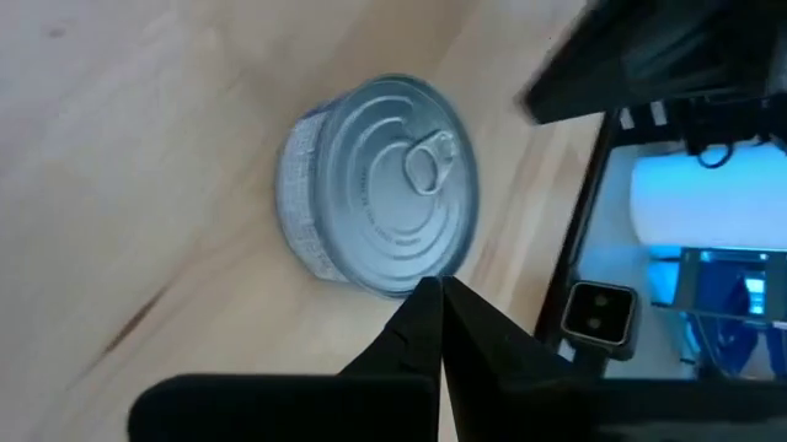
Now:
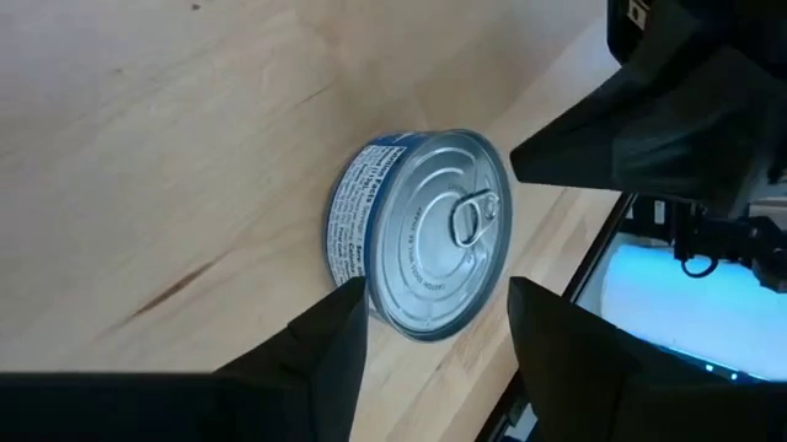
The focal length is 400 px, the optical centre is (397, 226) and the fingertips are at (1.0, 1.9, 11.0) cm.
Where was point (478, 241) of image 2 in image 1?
[444, 184]
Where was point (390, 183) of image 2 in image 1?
[322, 152]
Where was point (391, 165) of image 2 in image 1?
[318, 133]
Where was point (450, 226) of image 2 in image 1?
[406, 177]
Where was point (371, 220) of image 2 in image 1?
[314, 194]
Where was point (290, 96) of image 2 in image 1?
[199, 97]
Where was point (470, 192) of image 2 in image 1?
[418, 137]
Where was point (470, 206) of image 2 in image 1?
[422, 152]
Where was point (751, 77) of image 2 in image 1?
out of view
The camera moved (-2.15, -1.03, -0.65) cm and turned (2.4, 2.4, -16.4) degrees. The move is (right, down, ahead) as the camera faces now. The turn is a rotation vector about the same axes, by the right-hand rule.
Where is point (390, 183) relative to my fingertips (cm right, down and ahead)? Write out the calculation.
In image 1: (322, 152)
Lens distortion: small
Corrected for the turn = (322, 152) rotated by (-2.4, -2.4, 16.4) degrees = (327, 148)
Disparity in x = 327 − 390 = -63 px
Pixels from centre = 327 − 397 = -70 px
Depth = (focal length × move right − pixels from centre × move ahead) ÷ disparity = (400 × (-2.15) − (-70) × (-0.65)) ÷ (-63) = (-860 − 45.5) ÷ (-63) = -905.5 ÷ (-63) = 14.4 cm
Right of the camera = (x − centre x) × depth ÷ focal length = (390 − 397) × 14.4 ÷ 400 = -0.3 cm
Down from the camera = (y − centre y) × depth ÷ focal length = (183 − 226) × 14.4 ÷ 400 = -1.5 cm
Offset = (right, down, depth) − fingertips = (-0.3, -1.5, 14.4) − (1.0, 1.9, 11.0) = (-1.3, -3.4, 3.4) cm
Between the fingers? no
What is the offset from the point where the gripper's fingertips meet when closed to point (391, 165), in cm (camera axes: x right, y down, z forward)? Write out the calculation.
In image 1: (318, 133)
Lens distortion: small
Corrected for the turn = (318, 133) rotated by (-2.4, -2.4, 16.4) degrees = (329, 129)
Disparity in x = 329 − 391 = -62 px
Pixels from centre = 329 − 397 = -68 px
Depth = (focal length × move right − pixels from centre × move ahead) ÷ disparity = (400 × (-2.15) − (-68) × (-0.65)) ÷ (-62) = (-860 − 44.2) ÷ (-62) = -904.2 ÷ (-62) = 14.6 cm
Right of the camera = (x − centre x) × depth ÷ focal length = (391 − 397) × 14.6 ÷ 400 = -0.2 cm
Down from the camera = (y − centre y) × depth ÷ focal length = (165 − 226) × 14.6 ÷ 400 = -2.2 cm
Offset = (right, down, depth) − fingertips = (-0.2, -2.2, 14.6) − (1.0, 1.9, 11.0) = (-1.2, -4.1, 3.6) cm
Between the fingers? no
